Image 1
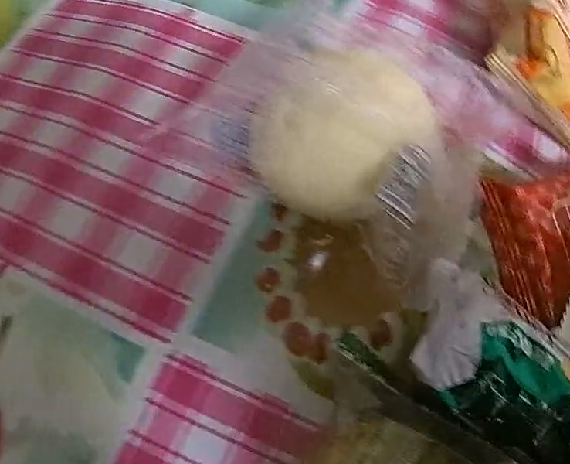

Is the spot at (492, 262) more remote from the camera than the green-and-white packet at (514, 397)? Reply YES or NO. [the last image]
YES
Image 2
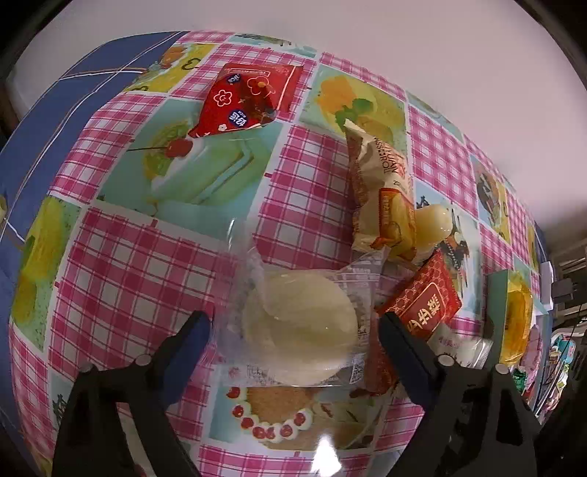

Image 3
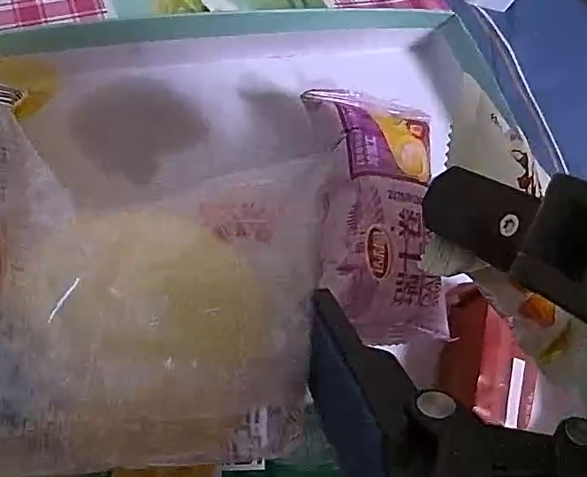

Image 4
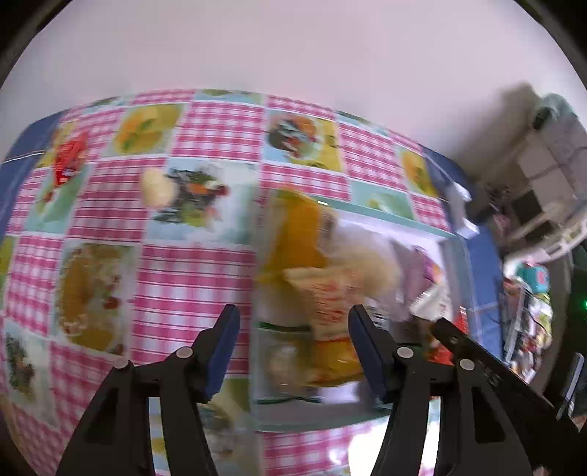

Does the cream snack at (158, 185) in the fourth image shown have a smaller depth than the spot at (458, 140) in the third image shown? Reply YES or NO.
NO
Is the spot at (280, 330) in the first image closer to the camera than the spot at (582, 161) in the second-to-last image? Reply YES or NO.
YES
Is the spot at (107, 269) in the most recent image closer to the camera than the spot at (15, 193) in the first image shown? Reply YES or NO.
NO
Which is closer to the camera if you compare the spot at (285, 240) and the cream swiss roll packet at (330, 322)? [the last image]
cream swiss roll packet at (330, 322)
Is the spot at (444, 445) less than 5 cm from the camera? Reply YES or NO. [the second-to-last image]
NO
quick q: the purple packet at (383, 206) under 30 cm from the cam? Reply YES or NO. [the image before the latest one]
YES
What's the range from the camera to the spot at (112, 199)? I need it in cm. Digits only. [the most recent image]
19.9
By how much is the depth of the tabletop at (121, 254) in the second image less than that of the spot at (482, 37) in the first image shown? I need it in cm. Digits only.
9.7
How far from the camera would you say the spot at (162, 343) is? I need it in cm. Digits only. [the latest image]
16.6
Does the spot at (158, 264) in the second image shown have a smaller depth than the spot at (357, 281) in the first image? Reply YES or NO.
YES
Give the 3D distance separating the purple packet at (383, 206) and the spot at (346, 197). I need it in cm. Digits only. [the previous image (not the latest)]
1.4
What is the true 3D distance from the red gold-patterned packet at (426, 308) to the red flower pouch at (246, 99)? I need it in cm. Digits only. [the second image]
19.3
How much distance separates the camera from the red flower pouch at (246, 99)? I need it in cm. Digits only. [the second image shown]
12.5
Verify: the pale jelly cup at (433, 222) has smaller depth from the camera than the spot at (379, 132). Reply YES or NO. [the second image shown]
YES
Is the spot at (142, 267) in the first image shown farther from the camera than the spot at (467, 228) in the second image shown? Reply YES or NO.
NO
